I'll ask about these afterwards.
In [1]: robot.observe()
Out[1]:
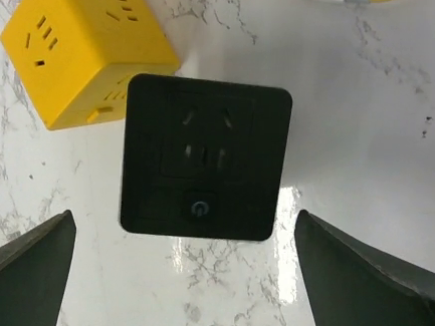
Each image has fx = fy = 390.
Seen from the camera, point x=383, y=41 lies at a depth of 0.166m.
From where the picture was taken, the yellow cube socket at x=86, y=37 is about 0.169m away.
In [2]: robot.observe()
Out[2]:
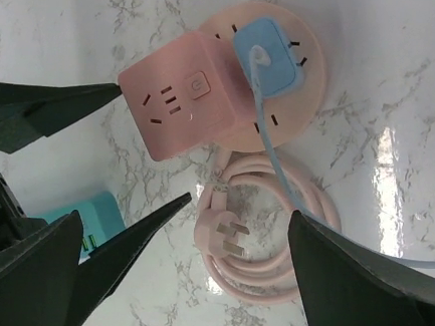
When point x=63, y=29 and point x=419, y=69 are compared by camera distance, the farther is point x=63, y=29.
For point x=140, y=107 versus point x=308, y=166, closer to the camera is point x=140, y=107.
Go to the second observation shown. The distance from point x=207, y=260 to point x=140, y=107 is 0.156m.
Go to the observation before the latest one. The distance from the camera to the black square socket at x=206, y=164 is 0.143m.
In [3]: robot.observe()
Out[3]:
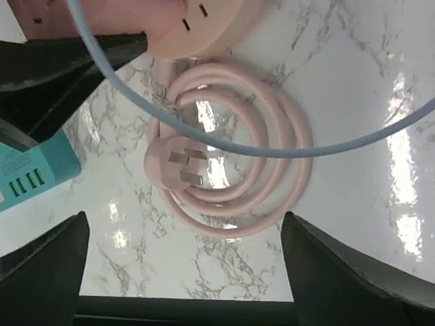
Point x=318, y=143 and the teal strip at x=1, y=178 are 0.243m apart.
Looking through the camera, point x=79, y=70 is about 0.184m away.
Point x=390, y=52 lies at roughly 0.223m from the camera.
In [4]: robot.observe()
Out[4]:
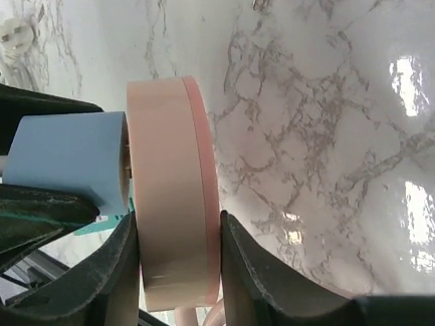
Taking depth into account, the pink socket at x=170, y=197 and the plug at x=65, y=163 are 0.043m apart.
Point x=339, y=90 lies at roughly 0.170m from the camera.
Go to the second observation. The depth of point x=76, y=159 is 0.356m.
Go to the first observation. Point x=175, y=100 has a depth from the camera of 0.137m.
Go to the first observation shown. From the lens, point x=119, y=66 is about 0.175m away.
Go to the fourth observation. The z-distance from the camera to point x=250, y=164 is 0.219m.
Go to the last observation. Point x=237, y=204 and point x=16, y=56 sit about 0.328m from each other.
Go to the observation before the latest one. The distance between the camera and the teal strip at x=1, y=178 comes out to 0.302m.
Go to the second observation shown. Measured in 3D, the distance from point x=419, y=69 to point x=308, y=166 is 0.095m.
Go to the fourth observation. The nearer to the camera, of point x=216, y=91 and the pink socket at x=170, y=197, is the pink socket at x=170, y=197.
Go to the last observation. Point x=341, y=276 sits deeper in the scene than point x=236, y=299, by 0.085m.
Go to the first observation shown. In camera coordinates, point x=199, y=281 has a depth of 0.241m.
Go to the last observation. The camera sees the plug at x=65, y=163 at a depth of 0.138m.
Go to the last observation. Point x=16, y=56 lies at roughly 0.417m from the camera.
